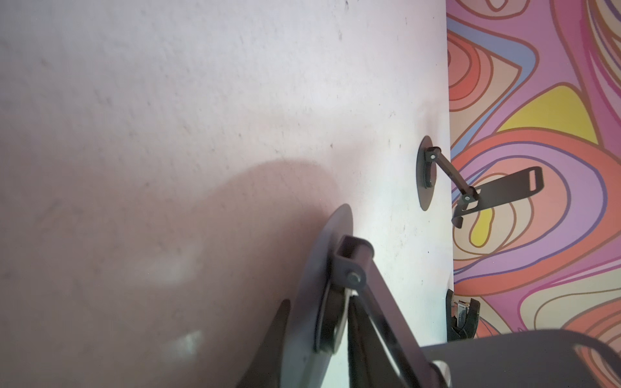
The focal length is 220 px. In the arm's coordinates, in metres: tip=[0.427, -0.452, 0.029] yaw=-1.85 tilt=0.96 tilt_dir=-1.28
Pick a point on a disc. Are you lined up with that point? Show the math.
Disc: at (305, 362)
Spot straight below the gripper: (312, 313)
Gap right in the picture ≈ -0.013 m
Gap up in the picture ≈ -0.010 m
Picture right, in the arm's axes = (cos(yaw), sin(yaw)) = (cos(-1.85), sin(-1.85)) = (-0.276, -0.961)
Picture up, in the arm's axes = (-sin(yaw), cos(yaw)) = (0.961, -0.276)
Move = gap right · picture right + gap up · picture up = -0.013 · (-0.276, -0.961) + (-0.010) · (0.961, -0.276) = (-0.006, 0.015) m
Target = tip + move = (0.427, -0.452) + (-0.006, 0.015) = (0.421, -0.437) m
Length of the move = √((-0.006)² + 0.015²) = 0.016 m
Lined up (within 0.02 m)? 0.016 < 0.02, so yes
